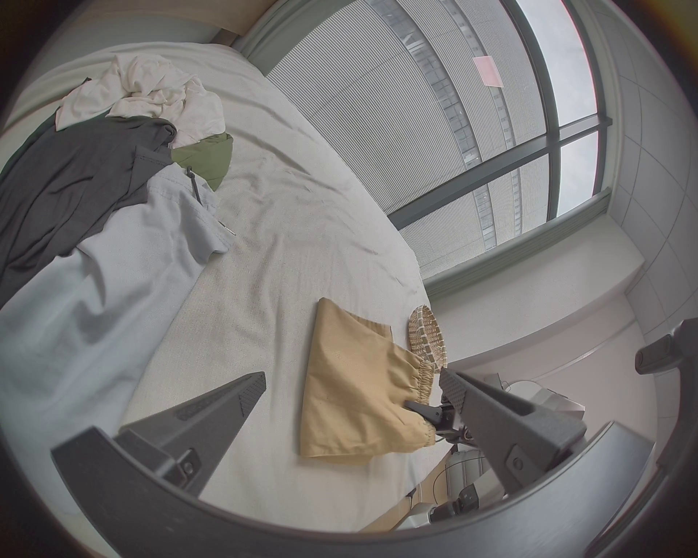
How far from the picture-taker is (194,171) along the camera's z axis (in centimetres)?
19.9

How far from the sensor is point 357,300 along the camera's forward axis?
46.8cm

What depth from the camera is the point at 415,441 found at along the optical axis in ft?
0.735

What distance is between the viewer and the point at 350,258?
52.8cm

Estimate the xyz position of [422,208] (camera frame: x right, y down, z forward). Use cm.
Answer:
(57.1, -55.3, 135.6)

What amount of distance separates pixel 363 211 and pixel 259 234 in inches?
25.10

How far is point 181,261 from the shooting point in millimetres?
169

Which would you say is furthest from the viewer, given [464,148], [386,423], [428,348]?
[464,148]

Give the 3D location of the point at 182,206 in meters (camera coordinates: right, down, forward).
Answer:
(-0.197, -0.086, 0.168)

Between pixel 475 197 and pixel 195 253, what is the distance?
1.722 m

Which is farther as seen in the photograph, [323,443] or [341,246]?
[341,246]

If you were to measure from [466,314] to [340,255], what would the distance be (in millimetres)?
1879

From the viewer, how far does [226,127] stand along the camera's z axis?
0.293m

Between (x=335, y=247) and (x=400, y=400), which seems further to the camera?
(x=335, y=247)

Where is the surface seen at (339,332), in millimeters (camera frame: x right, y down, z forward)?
(-16, 91, 319)

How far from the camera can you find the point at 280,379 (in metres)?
0.225

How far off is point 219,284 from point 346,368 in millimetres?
218

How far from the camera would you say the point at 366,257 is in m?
0.629

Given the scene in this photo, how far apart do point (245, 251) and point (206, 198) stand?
9.9 cm

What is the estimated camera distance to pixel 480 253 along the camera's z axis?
1704 mm

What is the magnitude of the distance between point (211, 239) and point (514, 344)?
2.339 meters

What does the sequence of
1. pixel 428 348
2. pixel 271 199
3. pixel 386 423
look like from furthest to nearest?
pixel 428 348 → pixel 271 199 → pixel 386 423

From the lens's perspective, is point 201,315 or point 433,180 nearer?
point 201,315
